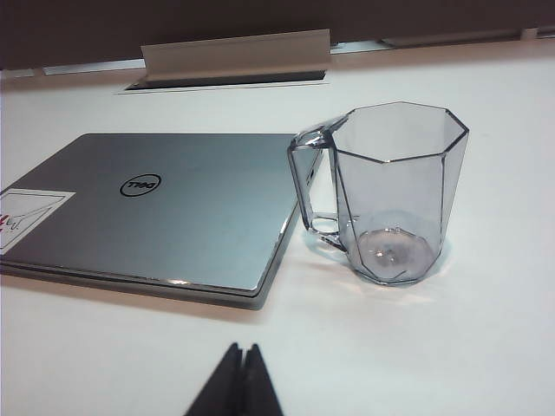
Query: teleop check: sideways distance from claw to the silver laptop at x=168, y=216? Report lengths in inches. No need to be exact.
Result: 4 in left
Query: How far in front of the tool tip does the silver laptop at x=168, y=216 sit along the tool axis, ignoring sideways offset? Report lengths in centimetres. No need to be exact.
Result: about 22 cm
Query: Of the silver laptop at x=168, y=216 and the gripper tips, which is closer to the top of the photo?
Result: the silver laptop at x=168, y=216
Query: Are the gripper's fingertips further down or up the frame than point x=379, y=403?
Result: up
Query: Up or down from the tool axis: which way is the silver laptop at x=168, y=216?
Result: down
